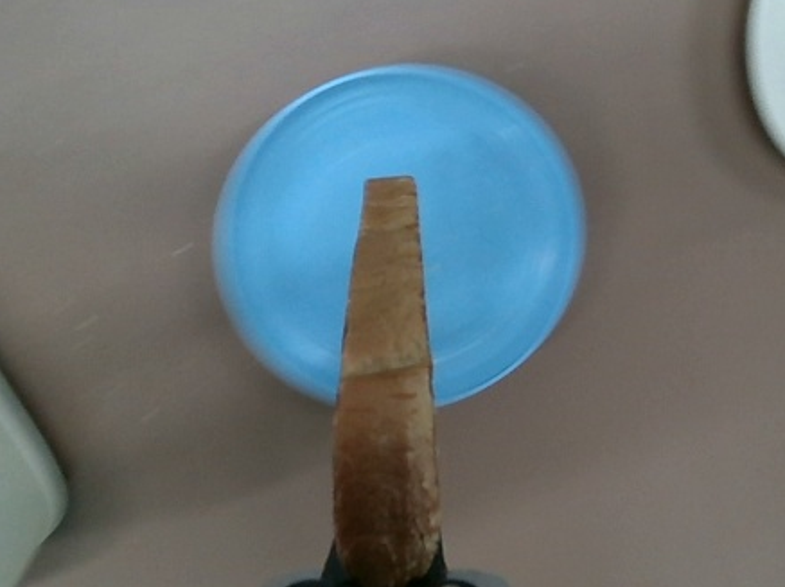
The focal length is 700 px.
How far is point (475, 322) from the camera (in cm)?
42.6
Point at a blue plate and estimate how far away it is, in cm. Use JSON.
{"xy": [503, 212], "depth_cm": 40.3}
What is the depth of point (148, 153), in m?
0.374
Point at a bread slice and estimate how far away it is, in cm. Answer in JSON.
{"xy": [387, 512], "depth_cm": 11.6}
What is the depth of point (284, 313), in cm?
40.4
